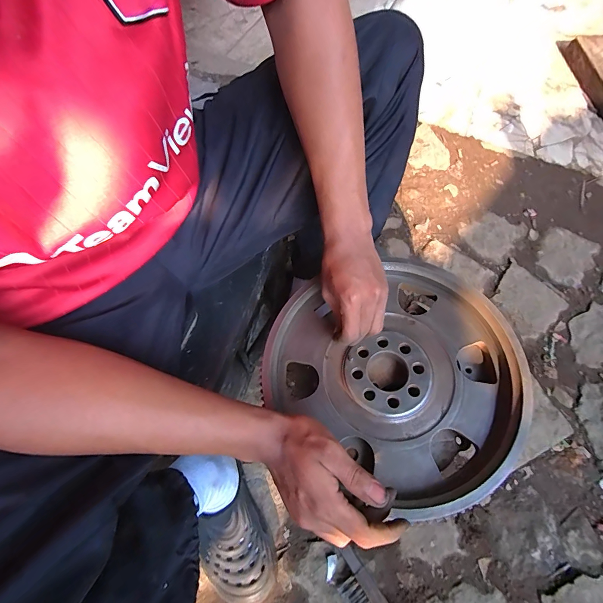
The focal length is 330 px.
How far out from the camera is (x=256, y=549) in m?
0.52

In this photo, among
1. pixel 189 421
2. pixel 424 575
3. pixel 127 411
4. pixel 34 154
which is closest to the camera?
pixel 34 154

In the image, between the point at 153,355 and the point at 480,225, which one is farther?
the point at 480,225

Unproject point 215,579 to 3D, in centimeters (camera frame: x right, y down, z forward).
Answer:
(-13.1, 42.2, 50.6)

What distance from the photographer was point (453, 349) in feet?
1.41

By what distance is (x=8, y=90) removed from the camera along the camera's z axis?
18.7cm

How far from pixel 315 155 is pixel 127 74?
0.646 feet

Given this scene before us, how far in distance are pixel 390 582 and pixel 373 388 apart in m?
0.39

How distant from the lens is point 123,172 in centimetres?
23.5

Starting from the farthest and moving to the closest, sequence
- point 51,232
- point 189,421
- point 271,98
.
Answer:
1. point 271,98
2. point 189,421
3. point 51,232

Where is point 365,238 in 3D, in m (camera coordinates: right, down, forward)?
(0.076, -0.074, 0.396)

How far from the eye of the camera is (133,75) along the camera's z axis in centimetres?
20.6

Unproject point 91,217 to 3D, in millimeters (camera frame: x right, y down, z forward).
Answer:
(-150, -60, 238)

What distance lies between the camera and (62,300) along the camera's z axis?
1.046 feet

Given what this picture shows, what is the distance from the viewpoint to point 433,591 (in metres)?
0.55

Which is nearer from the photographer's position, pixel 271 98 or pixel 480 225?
pixel 271 98

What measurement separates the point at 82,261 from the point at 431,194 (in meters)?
0.84

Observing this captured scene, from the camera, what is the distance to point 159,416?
28.1 centimetres

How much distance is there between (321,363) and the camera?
441 mm

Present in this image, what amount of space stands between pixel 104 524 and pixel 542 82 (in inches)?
62.22

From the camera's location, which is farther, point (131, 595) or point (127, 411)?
point (131, 595)

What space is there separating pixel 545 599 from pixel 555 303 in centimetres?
56.6

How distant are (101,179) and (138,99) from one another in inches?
2.34
